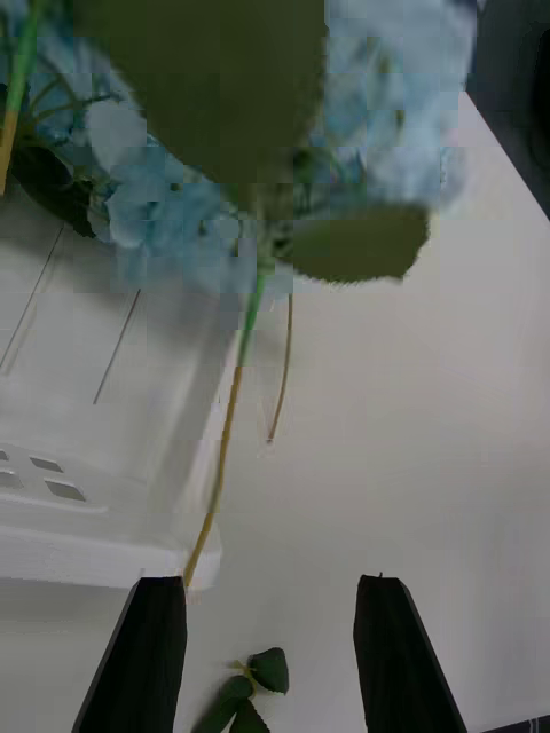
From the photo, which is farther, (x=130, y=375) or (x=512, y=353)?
(x=512, y=353)

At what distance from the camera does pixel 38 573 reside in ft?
0.477

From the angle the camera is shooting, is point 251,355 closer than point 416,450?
Yes

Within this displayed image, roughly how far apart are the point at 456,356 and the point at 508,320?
0.144 metres

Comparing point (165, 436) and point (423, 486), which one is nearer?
point (165, 436)

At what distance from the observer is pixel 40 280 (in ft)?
0.782

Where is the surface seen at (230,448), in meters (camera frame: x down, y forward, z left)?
(0.059, 0.326, 0.030)

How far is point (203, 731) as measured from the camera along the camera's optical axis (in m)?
0.310

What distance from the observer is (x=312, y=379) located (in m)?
0.376

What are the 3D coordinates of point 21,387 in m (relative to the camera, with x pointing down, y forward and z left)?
(0.011, 0.233, 0.131)

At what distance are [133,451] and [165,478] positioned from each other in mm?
25

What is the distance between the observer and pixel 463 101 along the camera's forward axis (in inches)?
20.80

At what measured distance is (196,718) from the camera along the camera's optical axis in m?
0.309

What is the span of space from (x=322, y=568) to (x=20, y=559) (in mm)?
298

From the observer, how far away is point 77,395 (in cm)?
25.0

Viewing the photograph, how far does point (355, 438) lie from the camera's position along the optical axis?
41.2 centimetres

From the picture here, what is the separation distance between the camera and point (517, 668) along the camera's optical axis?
63.8cm

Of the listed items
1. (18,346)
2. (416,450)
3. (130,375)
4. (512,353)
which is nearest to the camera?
(18,346)

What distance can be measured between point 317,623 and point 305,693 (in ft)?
0.187

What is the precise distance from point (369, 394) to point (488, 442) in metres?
0.249

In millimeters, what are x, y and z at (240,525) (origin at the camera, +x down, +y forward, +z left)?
(117, 332, 24)

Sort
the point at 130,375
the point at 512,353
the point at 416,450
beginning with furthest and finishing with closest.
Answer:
the point at 512,353 → the point at 416,450 → the point at 130,375

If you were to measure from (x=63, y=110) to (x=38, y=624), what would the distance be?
0.265 meters
